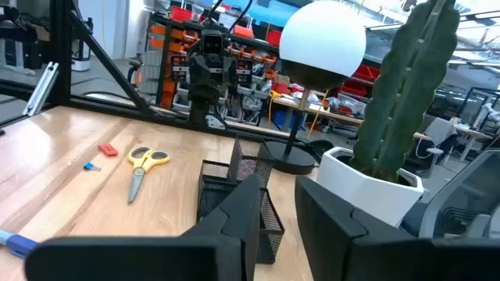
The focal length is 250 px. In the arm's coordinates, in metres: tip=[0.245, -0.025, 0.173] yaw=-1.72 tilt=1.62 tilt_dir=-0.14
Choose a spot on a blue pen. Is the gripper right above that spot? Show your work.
Blue pen: pixel (21, 245)
Going straight down, the gripper lands: below the image
Offset right in the image ~ -0.204 m
Offset up in the image ~ 0.108 m
Image right, in the arm's axes = (cos(yaw), sin(yaw)) = (cos(-1.72), sin(-1.72)) = (-0.149, -0.989)
Image up, in the arm's axes = (-sin(yaw), cos(yaw)) = (0.989, -0.149)
Move = offset right * image right + offset up * image up = -0.204 * (-0.149, -0.989) + 0.108 * (0.989, -0.149) = (0.137, 0.186) m
Target = tip + move = (0.245, -0.025) + (0.137, 0.186) = (0.382, 0.161) m
Distance to move = sqrt(0.137**2 + 0.186**2) = 0.231 m
Lined up (within 0.02 m)? 0.231 >= 0.02, so no
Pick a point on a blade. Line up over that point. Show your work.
Blade: pixel (137, 176)
Going straight down, the gripper lands: below the image
Offset right in the image ~ -0.165 m
Offset up in the image ~ 0.291 m
Image right, in the arm's axes = (cos(yaw), sin(yaw)) = (cos(-1.72), sin(-1.72)) = (-0.149, -0.989)
Image up, in the arm's axes = (-sin(yaw), cos(yaw)) = (0.989, -0.149)
Move = offset right * image right + offset up * image up = -0.165 * (-0.149, -0.989) + 0.291 * (0.989, -0.149) = (0.312, 0.120) m
Target = tip + move = (0.245, -0.025) + (0.312, 0.120) = (0.557, 0.095) m
Distance to move = sqrt(0.312**2 + 0.120**2) = 0.334 m
Lined up to begin with (within 0.02 m)? 0.334 >= 0.02, so no
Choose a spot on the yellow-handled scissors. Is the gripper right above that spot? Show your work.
Yellow-handled scissors: pixel (144, 157)
Going straight down, the gripper lands: below the image
Offset right in the image ~ -0.180 m
Offset up in the image ~ 0.357 m
Image right, in the arm's axes = (cos(yaw), sin(yaw)) = (cos(-1.72), sin(-1.72)) = (-0.149, -0.989)
Image up, in the arm's axes = (-sin(yaw), cos(yaw)) = (0.989, -0.149)
Move = offset right * image right + offset up * image up = -0.180 * (-0.149, -0.989) + 0.357 * (0.989, -0.149) = (0.380, 0.125) m
Target = tip + move = (0.245, -0.025) + (0.380, 0.125) = (0.625, 0.100) m
Distance to move = sqrt(0.380**2 + 0.125**2) = 0.400 m
Lined up (within 0.02 m)? 0.400 >= 0.02, so no
